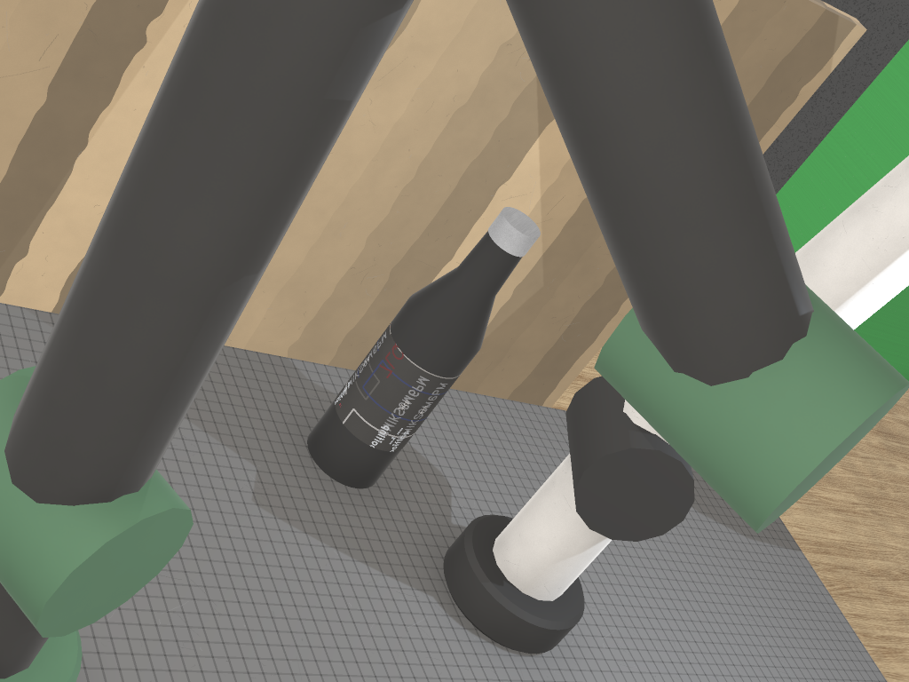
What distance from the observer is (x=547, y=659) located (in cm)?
104.2

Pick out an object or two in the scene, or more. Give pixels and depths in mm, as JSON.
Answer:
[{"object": "bottle", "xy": [417, 359], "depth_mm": 1000}]

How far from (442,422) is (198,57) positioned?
0.696m

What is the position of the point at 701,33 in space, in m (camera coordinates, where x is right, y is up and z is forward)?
(0.083, 0.104, 0.502)

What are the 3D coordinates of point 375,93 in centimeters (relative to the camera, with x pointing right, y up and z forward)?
(-6.8, 21.0, 126.6)

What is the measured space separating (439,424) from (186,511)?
1.688 ft

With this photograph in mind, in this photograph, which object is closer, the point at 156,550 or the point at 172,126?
the point at 172,126

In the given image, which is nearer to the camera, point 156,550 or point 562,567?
point 156,550

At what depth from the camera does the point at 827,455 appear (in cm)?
56.0

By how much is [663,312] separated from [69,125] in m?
0.737

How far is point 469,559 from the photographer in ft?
3.348

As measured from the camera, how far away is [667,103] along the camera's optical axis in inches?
19.89

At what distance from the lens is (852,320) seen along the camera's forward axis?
35.47 inches

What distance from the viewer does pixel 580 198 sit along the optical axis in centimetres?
145.7

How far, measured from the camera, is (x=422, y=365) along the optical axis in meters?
1.001

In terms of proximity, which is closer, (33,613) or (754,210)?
(754,210)

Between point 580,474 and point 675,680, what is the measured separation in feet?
0.813

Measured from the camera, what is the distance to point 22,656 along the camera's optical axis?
2.362 feet
